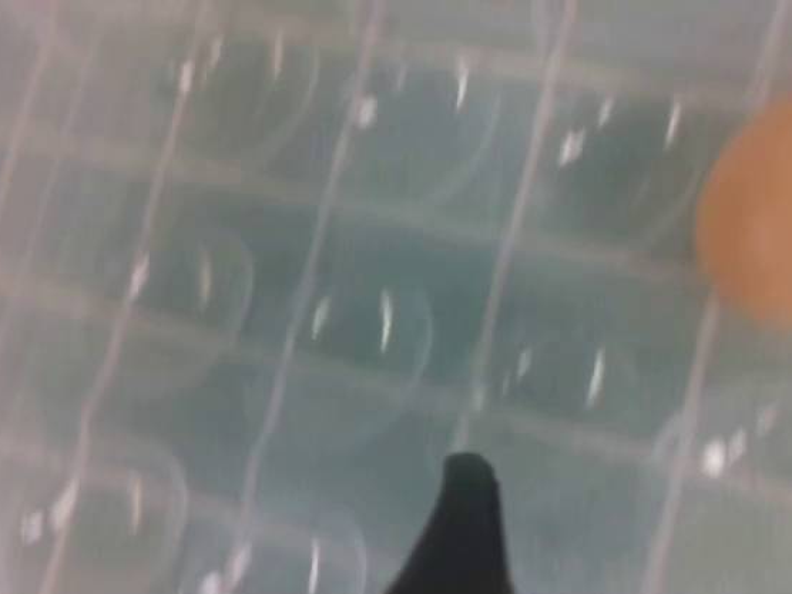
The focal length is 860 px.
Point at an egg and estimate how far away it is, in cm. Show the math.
Position in the image: (775, 224)
Endpoints: (775, 103), (775, 325)
Span in pixels = 325 - 103 = 222 px
True span ≈ 4.4 cm
Distance = focal length × true span / span in pixels = 860 × 4.4 / 222 = 17.0 cm
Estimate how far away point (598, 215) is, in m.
0.200
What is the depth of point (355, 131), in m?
0.219
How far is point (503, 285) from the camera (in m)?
0.204
